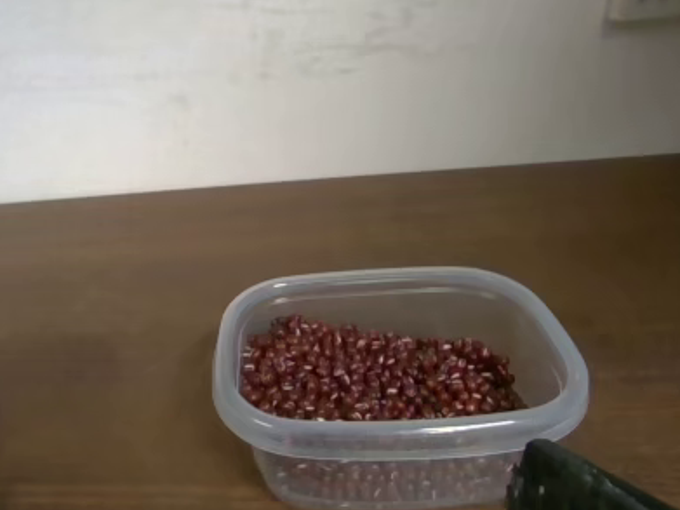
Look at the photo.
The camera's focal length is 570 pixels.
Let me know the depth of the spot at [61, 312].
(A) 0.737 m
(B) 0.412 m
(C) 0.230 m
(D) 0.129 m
B
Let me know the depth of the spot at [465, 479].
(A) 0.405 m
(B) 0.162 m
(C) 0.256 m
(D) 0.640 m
C
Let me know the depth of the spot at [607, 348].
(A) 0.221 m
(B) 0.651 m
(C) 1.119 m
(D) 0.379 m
D
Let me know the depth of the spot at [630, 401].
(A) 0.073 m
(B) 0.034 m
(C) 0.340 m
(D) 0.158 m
C
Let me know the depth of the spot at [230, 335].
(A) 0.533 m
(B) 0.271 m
B
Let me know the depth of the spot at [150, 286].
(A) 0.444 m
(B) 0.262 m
A
